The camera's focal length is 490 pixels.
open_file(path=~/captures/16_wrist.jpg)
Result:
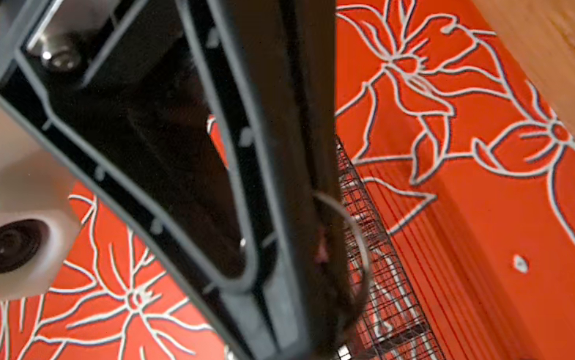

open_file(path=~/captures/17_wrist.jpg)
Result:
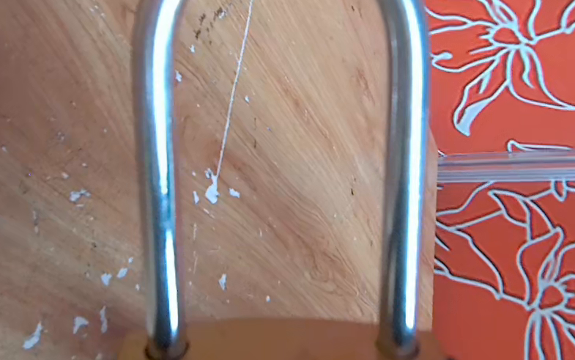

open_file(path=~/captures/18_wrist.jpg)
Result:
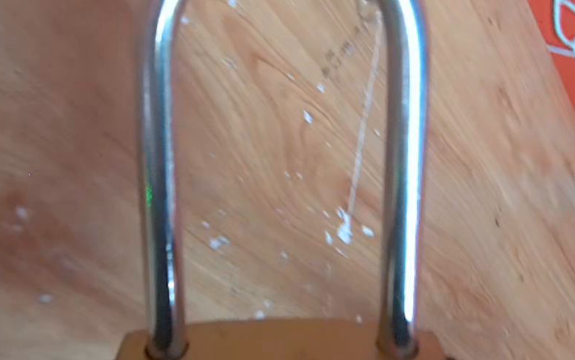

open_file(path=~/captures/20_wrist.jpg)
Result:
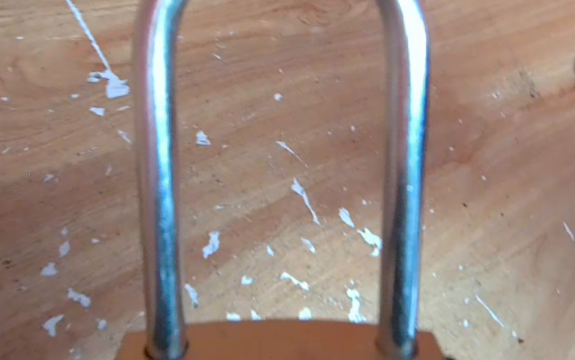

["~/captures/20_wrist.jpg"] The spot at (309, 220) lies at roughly 23.9 cm from the camera.
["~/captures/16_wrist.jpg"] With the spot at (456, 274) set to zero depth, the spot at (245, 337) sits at -59.6 cm.
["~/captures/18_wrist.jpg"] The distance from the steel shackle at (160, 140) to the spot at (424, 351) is 5.4 cm.
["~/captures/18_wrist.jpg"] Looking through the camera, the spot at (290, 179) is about 22.6 cm away.
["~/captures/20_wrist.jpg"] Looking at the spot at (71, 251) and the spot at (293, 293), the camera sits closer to the spot at (71, 251).
